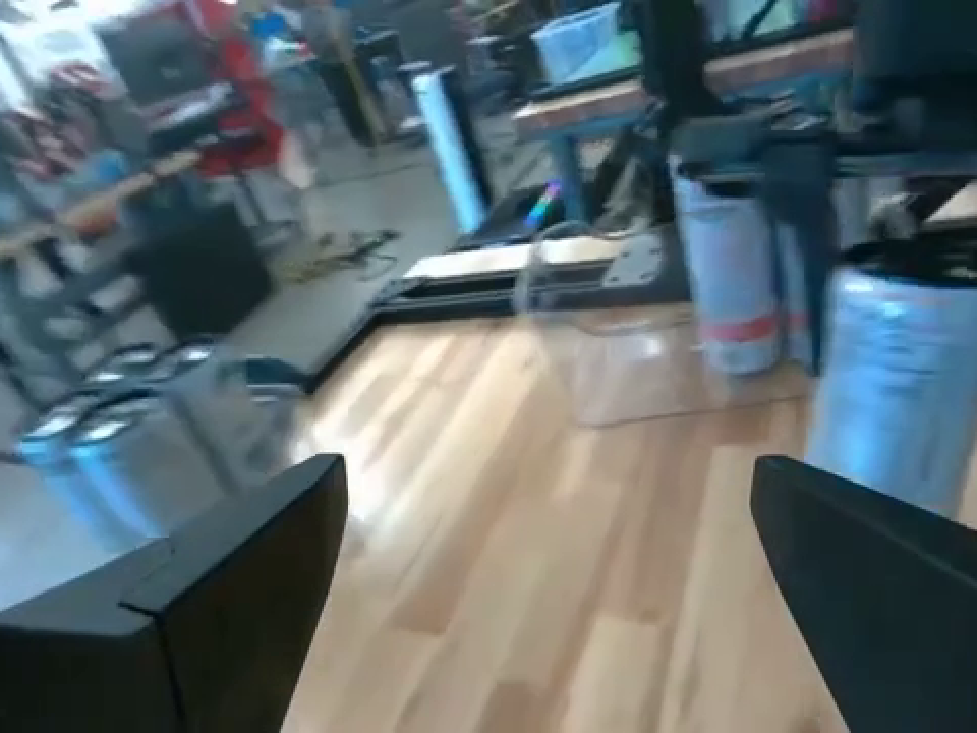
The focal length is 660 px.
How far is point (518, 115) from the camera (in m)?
1.631
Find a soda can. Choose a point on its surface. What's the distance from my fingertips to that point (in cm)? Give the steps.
Where the fingertips would meet: pixel (560, 487), depth ≈ 11.0 cm
Soda can: pixel (723, 222), depth ≈ 43.6 cm
Forward = object depth − fingertip depth = 43.6 − 11.0 = 32.6 cm
Right of the fingertips ≈ 13.9 cm
Down from the fingertips ≈ -11.8 cm
Straight-line distance = √(forward² + right² + down²) = √(32.6² + 13.9² + (-11.8)²) = 37.4 cm
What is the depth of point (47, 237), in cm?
324.5
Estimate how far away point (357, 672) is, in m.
0.377
